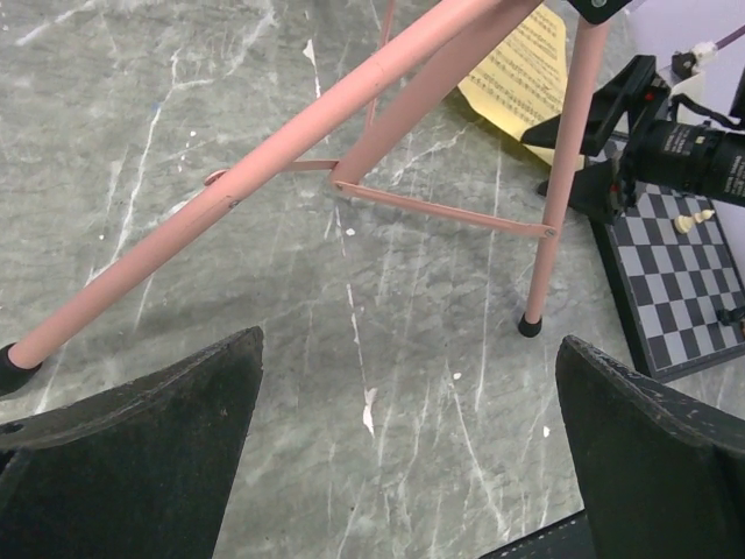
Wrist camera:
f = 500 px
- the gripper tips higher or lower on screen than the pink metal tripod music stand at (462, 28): lower
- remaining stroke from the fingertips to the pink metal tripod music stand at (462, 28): 0.112 meters
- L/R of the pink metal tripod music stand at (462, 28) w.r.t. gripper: right
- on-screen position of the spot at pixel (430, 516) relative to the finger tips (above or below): below
